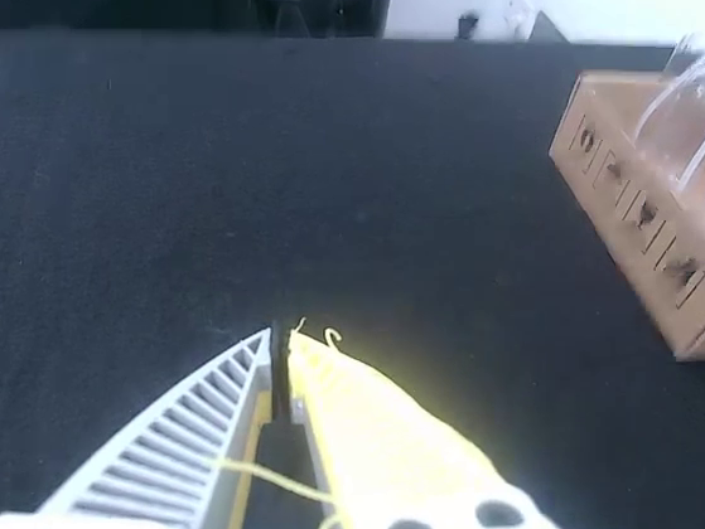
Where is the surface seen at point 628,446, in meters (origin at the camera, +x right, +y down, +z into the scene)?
(0.106, 0.070, 0.227)

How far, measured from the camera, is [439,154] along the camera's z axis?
0.342 metres

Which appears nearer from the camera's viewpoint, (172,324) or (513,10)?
(172,324)

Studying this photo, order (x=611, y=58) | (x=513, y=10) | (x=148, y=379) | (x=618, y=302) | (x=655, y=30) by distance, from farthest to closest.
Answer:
(x=513, y=10) > (x=655, y=30) > (x=611, y=58) > (x=618, y=302) > (x=148, y=379)

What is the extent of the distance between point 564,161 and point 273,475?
24.6cm

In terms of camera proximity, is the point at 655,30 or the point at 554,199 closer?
the point at 554,199

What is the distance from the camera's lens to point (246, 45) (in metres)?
0.405

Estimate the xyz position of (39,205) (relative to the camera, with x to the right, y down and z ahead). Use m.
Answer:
(-0.155, -0.029, 0.280)

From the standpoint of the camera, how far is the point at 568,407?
23.6cm

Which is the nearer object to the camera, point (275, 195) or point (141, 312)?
point (141, 312)

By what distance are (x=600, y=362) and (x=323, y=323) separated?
12.0 centimetres

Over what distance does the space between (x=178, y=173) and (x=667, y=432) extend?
0.257 meters

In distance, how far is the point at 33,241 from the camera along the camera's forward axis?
10.40 inches

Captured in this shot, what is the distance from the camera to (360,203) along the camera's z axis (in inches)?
12.07

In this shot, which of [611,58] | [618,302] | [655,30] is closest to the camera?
[618,302]

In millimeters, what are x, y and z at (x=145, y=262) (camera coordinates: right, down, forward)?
(-95, -1, 263)

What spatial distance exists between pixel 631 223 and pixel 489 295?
0.084 meters

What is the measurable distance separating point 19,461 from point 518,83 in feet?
1.211

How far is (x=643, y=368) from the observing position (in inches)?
9.90

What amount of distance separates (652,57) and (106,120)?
0.409 metres

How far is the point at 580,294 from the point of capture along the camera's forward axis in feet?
0.912

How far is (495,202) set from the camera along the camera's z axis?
1.043ft

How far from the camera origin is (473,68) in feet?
1.361
